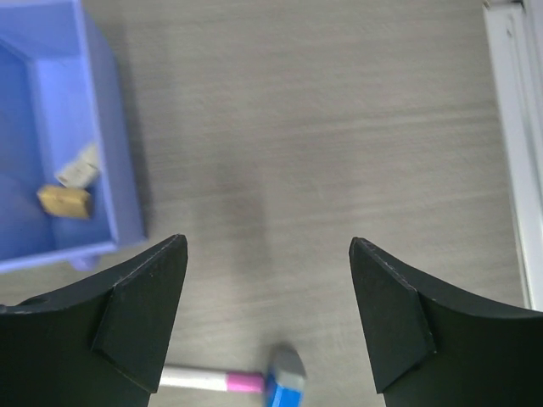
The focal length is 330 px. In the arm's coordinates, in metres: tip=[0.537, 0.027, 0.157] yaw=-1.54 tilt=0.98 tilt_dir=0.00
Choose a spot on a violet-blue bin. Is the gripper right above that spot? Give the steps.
Violet-blue bin: pixel (61, 105)
Where the gripper would land: (259, 240)
Gap right in the image ~ -0.170 m
Gap up in the image ~ 0.111 m
Image right, in the arm's axes = (cos(yaw), sin(yaw)) = (cos(-1.54), sin(-1.54)) = (0.031, -1.000)
Image up, in the arm's axes = (-sin(yaw), cos(yaw)) = (1.000, 0.031)
Move = gap right * image right + gap up * image up = -0.170 * (0.031, -1.000) + 0.111 * (1.000, 0.031) = (0.106, 0.173) m
Target = tip + move = (0.537, 0.027) + (0.106, 0.173) = (0.643, 0.200) m
Length of the move = sqrt(0.106**2 + 0.173**2) = 0.203 m
Lined up (within 0.02 m)? 0.203 >= 0.02, so no
